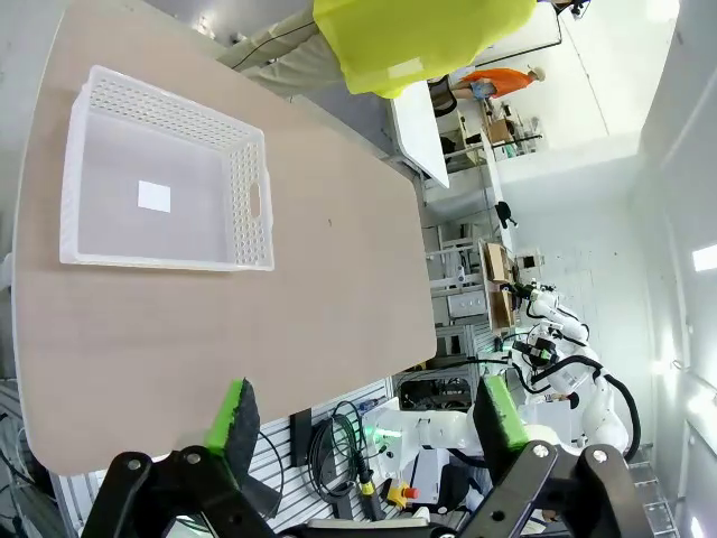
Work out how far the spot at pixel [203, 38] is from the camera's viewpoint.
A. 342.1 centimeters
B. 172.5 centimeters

B.

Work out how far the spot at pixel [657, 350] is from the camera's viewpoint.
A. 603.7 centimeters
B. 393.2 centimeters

B.

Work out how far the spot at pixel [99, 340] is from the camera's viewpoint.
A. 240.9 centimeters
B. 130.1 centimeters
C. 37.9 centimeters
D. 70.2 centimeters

C.

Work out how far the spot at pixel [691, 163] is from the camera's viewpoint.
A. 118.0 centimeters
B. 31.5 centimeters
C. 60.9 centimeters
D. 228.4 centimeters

D.

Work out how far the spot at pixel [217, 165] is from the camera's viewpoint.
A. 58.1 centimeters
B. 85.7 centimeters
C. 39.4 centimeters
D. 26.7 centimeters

A.

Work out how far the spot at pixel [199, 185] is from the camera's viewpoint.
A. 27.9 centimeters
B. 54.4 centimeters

B.

